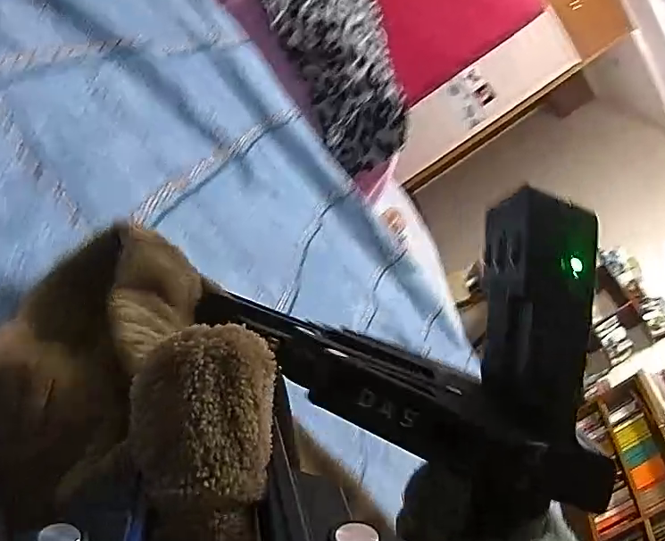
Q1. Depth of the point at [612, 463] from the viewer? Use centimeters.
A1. That's 18 centimeters.

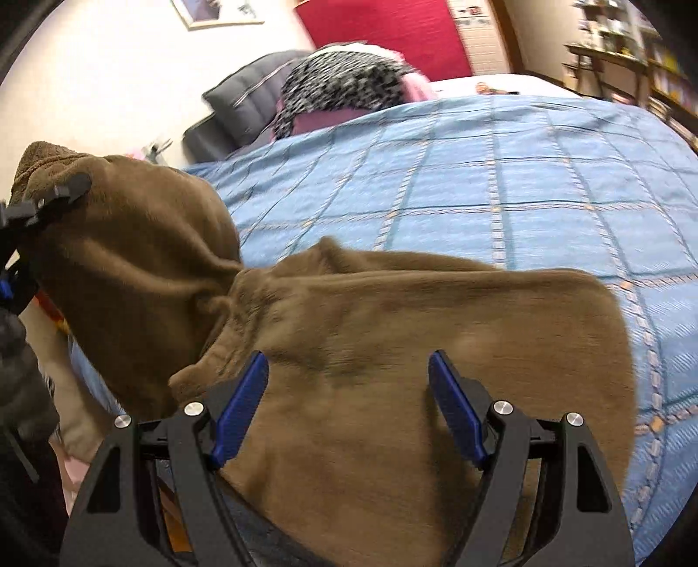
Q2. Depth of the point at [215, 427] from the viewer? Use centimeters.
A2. That's 7 centimeters.

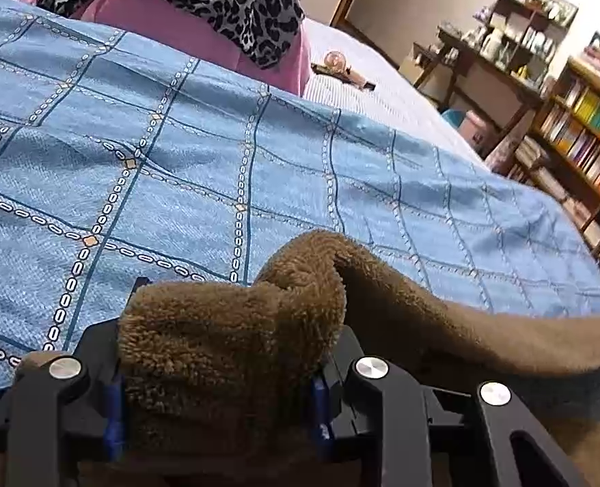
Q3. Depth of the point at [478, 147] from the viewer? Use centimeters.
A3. That's 297 centimeters.

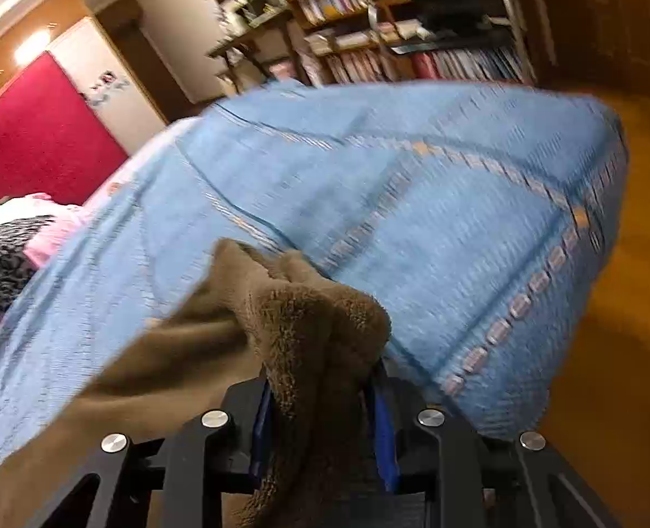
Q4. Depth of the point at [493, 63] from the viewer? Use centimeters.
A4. That's 140 centimeters.

